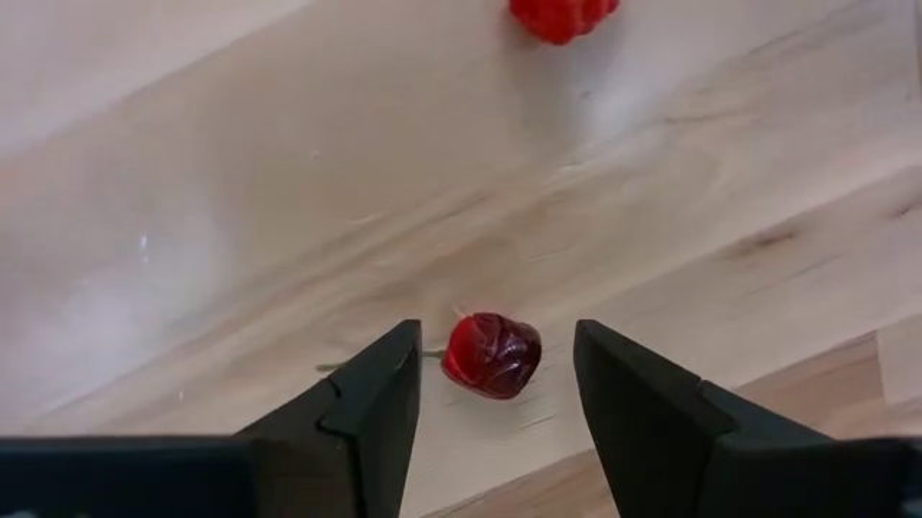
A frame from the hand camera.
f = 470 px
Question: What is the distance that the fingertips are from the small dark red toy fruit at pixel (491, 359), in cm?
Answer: 0.5 cm

